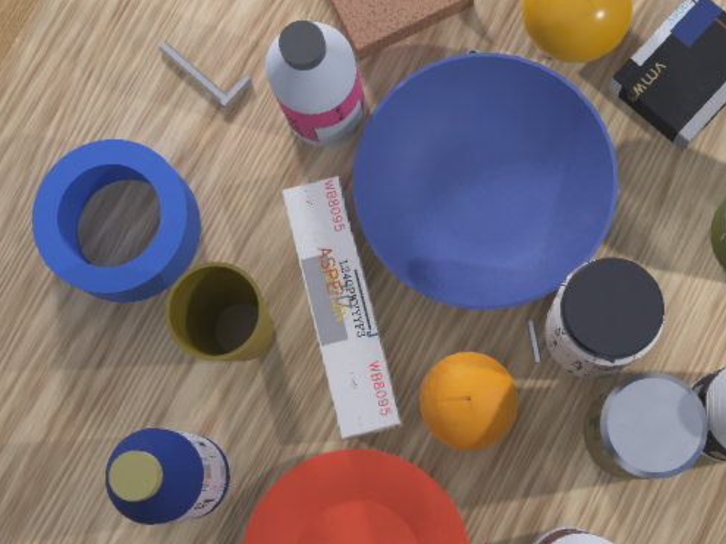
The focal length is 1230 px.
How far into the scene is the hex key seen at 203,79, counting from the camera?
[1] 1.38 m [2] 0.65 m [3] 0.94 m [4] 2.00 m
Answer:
3
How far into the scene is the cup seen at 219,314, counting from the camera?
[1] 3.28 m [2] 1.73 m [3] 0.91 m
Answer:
3
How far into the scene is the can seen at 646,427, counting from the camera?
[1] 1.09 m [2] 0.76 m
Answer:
2
